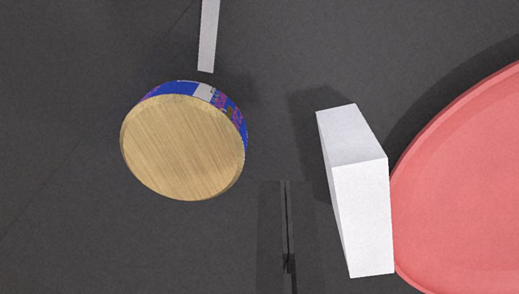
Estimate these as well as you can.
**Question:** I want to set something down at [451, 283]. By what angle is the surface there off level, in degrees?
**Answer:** 28 degrees

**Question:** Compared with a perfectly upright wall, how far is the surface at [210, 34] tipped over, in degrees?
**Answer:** 90 degrees

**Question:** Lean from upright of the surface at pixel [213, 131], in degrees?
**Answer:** 90 degrees

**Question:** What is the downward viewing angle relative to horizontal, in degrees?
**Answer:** 59 degrees

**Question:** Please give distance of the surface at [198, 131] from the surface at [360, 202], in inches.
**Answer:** 4 in

